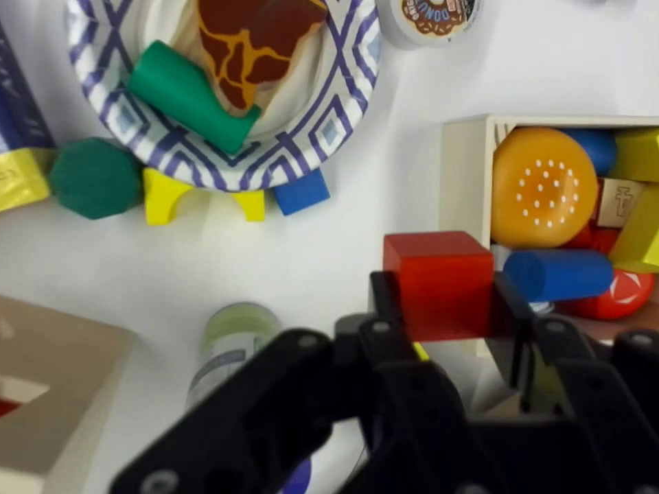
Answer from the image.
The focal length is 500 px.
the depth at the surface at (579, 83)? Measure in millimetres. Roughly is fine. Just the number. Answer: 322
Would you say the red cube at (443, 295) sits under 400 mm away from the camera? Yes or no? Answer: Yes.
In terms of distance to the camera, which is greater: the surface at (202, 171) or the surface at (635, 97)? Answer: surface at (635, 97)
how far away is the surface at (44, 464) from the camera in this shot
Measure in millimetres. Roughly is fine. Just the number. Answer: 171
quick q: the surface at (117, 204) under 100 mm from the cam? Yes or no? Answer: No.
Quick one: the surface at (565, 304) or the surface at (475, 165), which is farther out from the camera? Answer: surface at (565, 304)
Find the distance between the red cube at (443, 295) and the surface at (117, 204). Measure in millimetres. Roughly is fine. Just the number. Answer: 173
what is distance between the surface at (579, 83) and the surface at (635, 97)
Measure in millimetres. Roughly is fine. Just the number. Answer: 44
